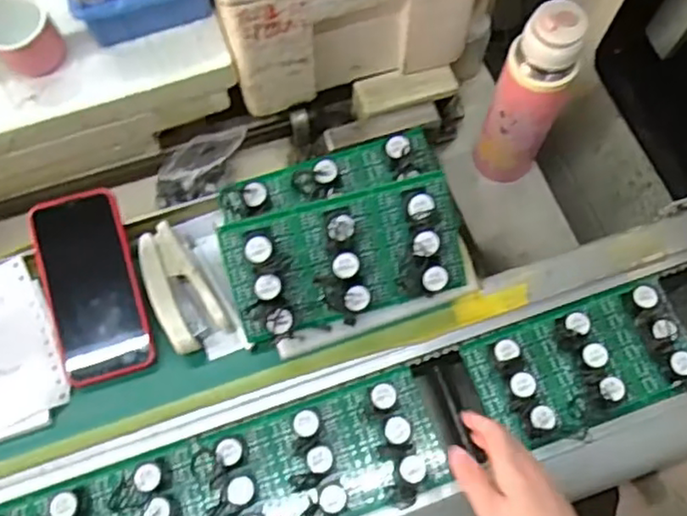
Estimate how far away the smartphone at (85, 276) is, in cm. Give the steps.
Edges: (65, 196), (115, 377)
True size parallel to the image plane ≈ 16.6 cm
Size in pixels = √((115 − 65)² + (377 − 196)²) = 188 px
Focal length ≈ 670 px
Distance from the camera = focal length × true size ÷ size in pixels = 670 × 16.6 ÷ 188 = 59.2 cm
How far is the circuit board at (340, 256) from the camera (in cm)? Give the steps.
Edges: (230, 288), (459, 229)
True size parallel to the image plane ≈ 20.0 cm
Size in pixels = √((459 − 230)² + (288 − 229)²) = 236 px
Distance from the camera = focal length × true size ÷ size in pixels = 670 × 20.0 ÷ 236 = 56.8 cm
